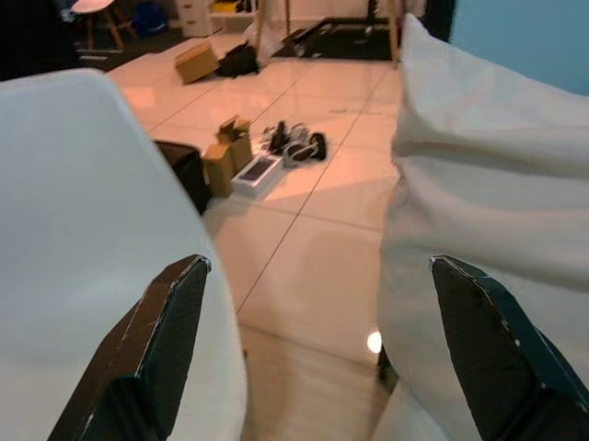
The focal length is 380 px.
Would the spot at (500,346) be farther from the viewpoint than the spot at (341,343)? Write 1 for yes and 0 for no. 0
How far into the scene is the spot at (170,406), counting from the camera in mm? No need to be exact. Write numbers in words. Seventy-eight millimetres.
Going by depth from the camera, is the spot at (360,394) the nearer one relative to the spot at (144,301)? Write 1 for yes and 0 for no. 0
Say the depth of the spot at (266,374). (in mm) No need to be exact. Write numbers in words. Eight hundred fifty-nine millimetres.
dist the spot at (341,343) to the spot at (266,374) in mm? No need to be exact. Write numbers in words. One hundred eighty-nine millimetres.
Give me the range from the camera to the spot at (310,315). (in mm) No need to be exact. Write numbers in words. Nine hundred thirty-nine millimetres.
